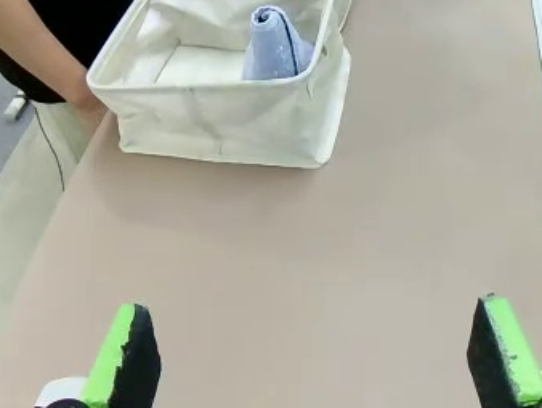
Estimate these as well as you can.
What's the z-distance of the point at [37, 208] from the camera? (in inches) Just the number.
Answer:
74.7
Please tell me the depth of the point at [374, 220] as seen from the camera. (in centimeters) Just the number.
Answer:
63.2
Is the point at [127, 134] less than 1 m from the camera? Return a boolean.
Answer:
true
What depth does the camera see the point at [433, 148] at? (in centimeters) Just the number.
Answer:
67.8
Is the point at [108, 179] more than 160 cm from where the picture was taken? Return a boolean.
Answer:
false
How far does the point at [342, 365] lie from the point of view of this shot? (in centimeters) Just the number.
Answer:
54.4
